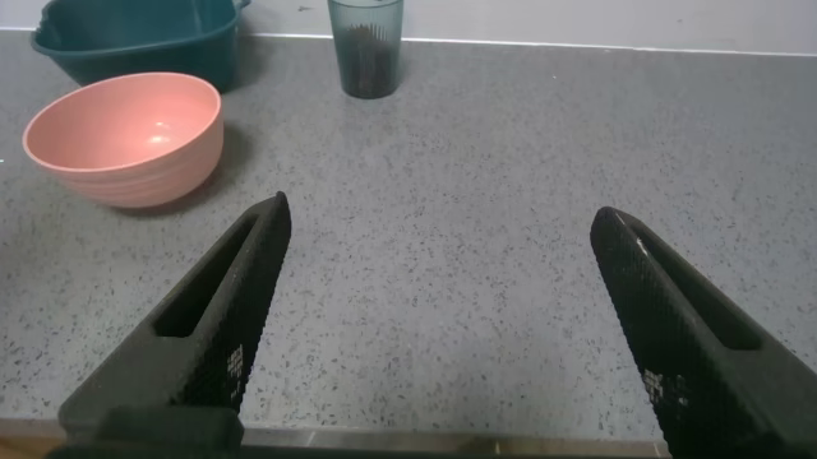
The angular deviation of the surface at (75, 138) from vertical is 22°.
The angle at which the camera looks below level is 46°.
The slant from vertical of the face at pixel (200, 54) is 23°.
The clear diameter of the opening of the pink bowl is 0.139 meters.
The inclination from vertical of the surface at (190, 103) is 22°.
